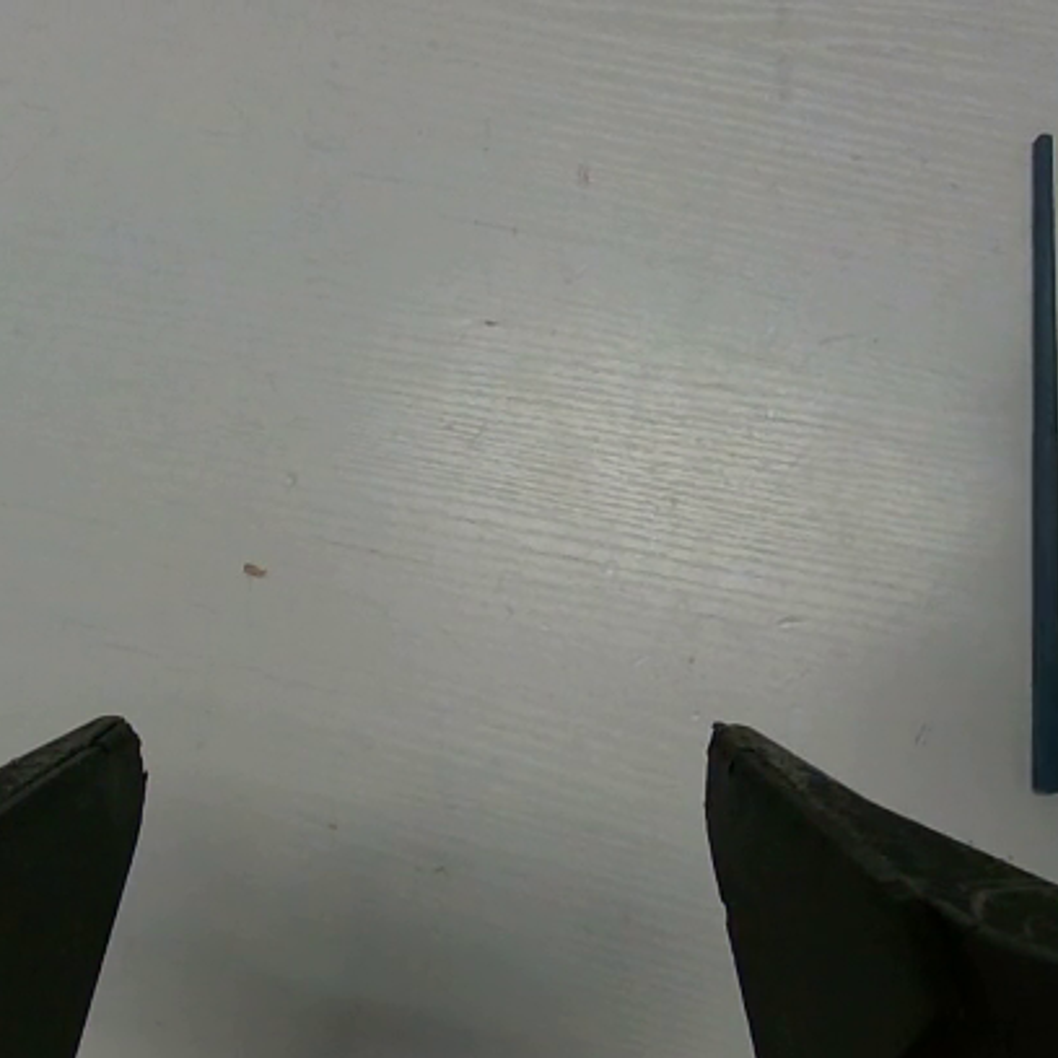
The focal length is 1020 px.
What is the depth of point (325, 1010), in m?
0.30
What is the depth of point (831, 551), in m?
0.29
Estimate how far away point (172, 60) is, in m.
0.31
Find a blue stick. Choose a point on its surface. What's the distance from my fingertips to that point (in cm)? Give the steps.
Where the fingertips would meet: pixel (418, 746), depth ≈ 14.9 cm
Blue stick: pixel (1048, 439), depth ≈ 28.8 cm
Ahead = object depth - fingertip depth = 28.8 - 14.9 = 13.9 cm
Right of the fingertips ≈ 17.5 cm
Down from the fingertips ≈ -7.2 cm
Distance = sqrt(ahead^2 + right^2 + down^2) = sqrt(13.9^2 + 17.5^2 + (-7.2)^2) = 23.5 cm
